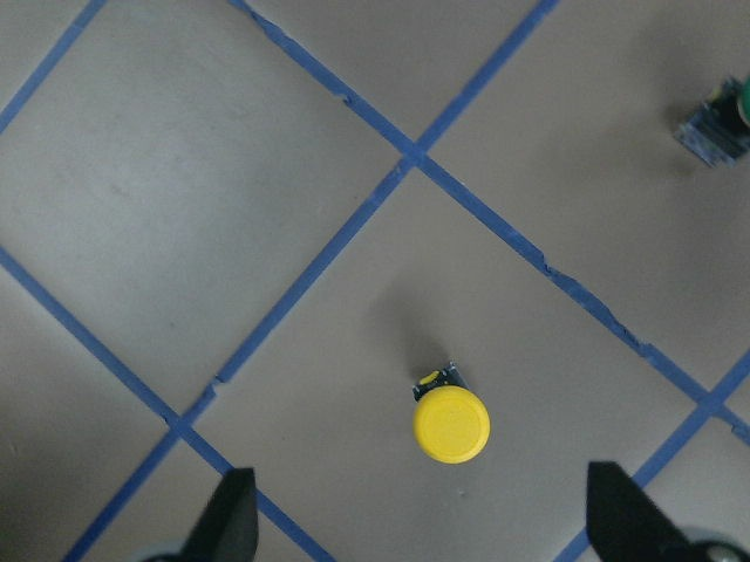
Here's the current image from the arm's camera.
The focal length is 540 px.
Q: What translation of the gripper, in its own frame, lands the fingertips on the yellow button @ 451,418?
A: It's 2.4 centimetres to the right, 2.0 centimetres down and 10.9 centimetres forward in the gripper's frame.
